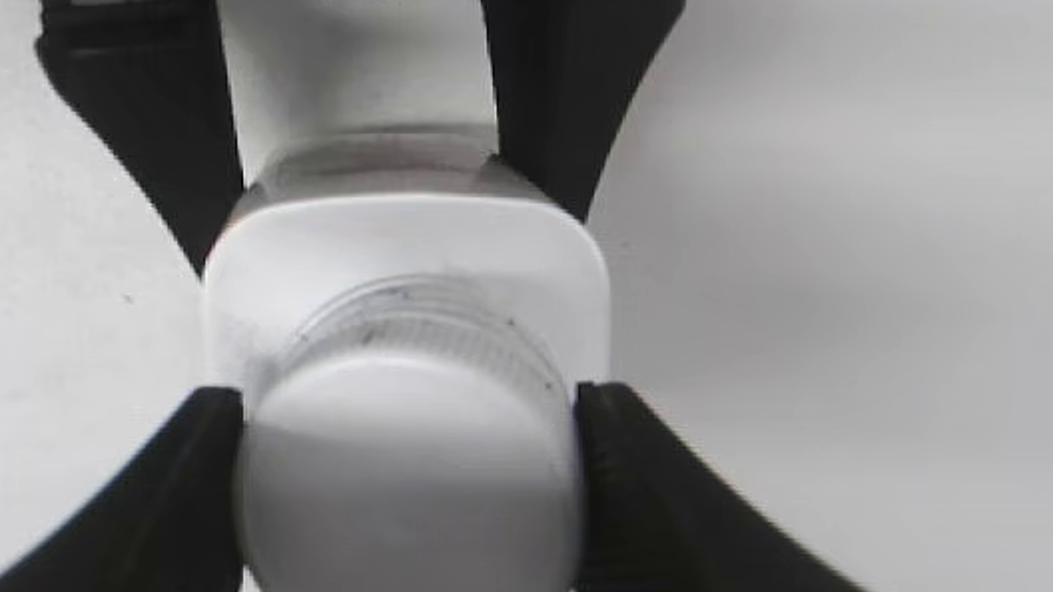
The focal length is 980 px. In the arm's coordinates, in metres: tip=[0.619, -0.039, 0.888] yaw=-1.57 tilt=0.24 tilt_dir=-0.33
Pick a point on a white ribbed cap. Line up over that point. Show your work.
White ribbed cap: at (407, 503)
Where the gripper would land: (412, 461)
Error right in the image ≈ -0.003 m
Error up in the image ≈ 0.007 m (as if seen from straight overhead; perspective puts the point's pixel below the landing spot)
Image right, in the arm's axes = (cos(yaw), sin(yaw)) = (cos(-1.57), sin(-1.57)) = (0.001, -1.000)
Image up, in the arm's axes = (-sin(yaw), cos(yaw)) = (1.000, 0.001)
Move = error right × image right + error up × image up = -0.003 × (0.001, -1.000) + 0.007 × (1.000, 0.001) = (0.007, 0.003) m
Goal = tip + move = (0.619, -0.039) + (0.007, 0.003) = (0.626, -0.036) m
Length of the move = √(0.007² + 0.003²) = 0.008 m
Lined up already (within 0.02 m)? 0.008 < 0.02, so yes
